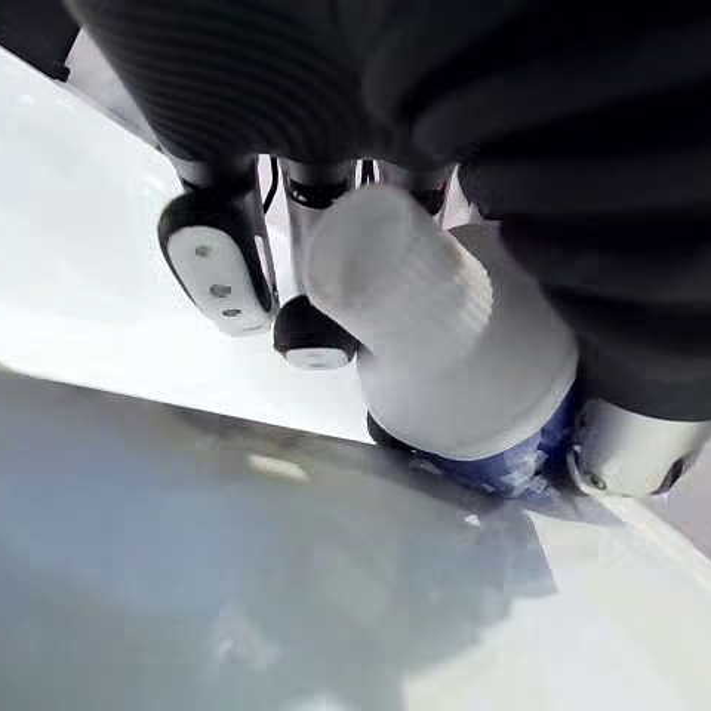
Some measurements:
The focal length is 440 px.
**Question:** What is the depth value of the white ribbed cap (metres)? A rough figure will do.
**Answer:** 0.08

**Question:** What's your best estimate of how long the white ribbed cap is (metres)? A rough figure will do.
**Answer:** 0.04

